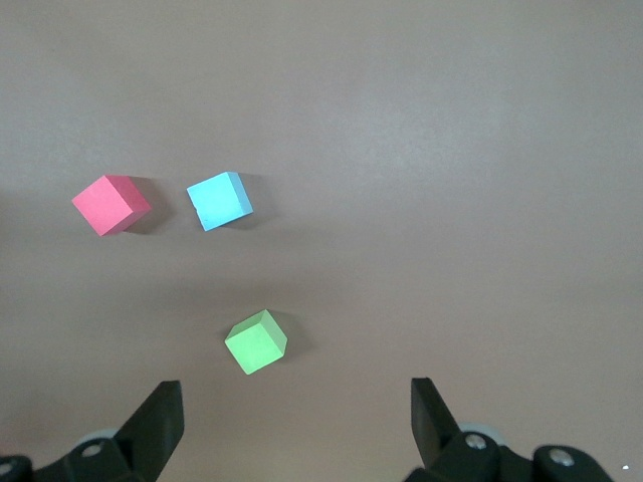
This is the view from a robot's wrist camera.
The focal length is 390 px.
measured depth of the surface at (195, 105) - 54.4cm
camera-to-surface at (300, 206) distance - 56.3cm
the surface at (495, 49) distance to camera - 52.5cm
the surface at (430, 340) depth value - 59.1cm
the surface at (558, 336) observed depth - 58.7cm
closest between the surface at (421, 434) and the surface at (479, 239) - The surface at (421, 434)
true distance the surface at (421, 434) to the surface at (479, 239) - 47.6cm
